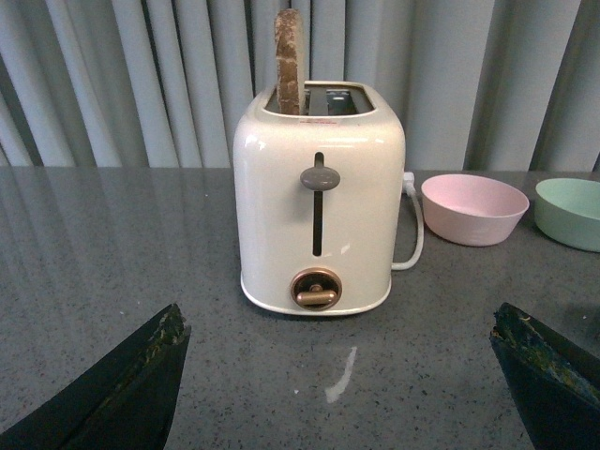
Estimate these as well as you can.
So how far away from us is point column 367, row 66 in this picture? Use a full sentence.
Relative to the camera, point column 367, row 66 sits at a depth of 0.545 m.
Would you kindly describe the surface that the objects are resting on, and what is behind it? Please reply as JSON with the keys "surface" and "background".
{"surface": "dark grey, speckled tabletop", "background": "pale grey curtain"}
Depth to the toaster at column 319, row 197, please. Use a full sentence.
From the lens, the toaster at column 319, row 197 is about 0.251 m away.
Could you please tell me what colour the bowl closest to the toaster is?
Light pink
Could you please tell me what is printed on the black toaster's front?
The toaster is cream-white, not black, and no print is visible on its front.
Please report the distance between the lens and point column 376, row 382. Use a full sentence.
Relative to the camera, point column 376, row 382 sits at a depth of 0.262 m.
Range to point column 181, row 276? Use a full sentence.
Along the camera's viewing axis, point column 181, row 276 is 0.372 m out.
